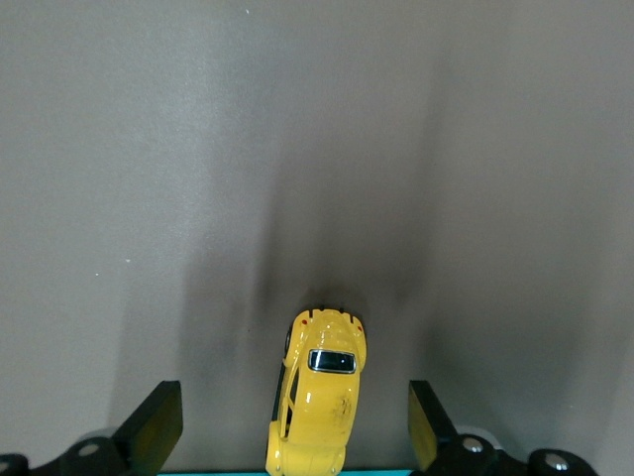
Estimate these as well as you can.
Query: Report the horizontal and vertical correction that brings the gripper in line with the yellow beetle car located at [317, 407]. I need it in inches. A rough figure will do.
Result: Right by 0 in / down by 1 in.
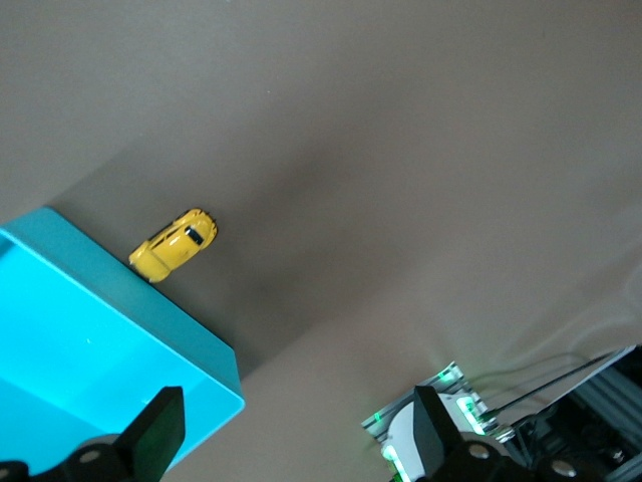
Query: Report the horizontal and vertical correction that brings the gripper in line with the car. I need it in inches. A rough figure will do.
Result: Left by 6 in / up by 1 in.
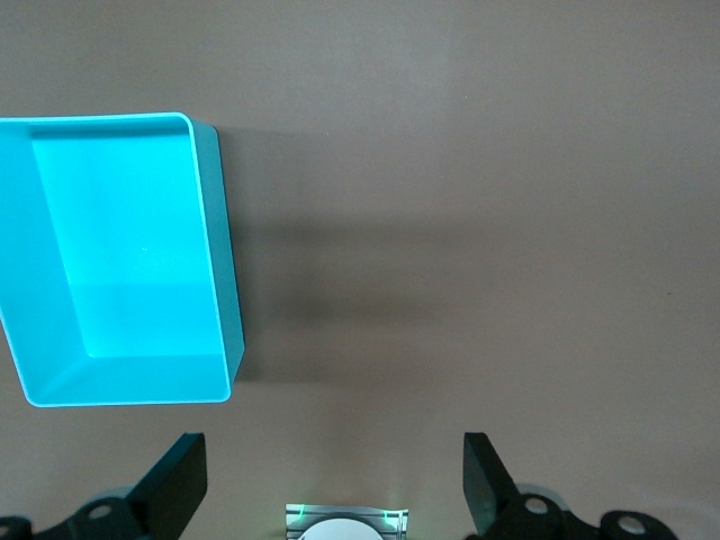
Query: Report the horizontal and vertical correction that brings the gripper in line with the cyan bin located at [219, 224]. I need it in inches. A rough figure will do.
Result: Left by 6 in / up by 4 in.
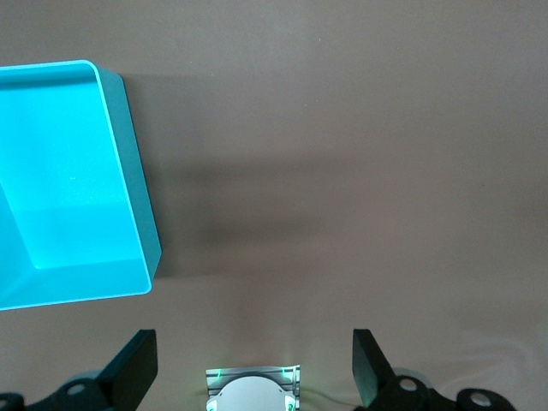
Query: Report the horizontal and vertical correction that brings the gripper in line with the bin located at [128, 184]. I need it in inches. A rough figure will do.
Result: Left by 7 in / up by 3 in.
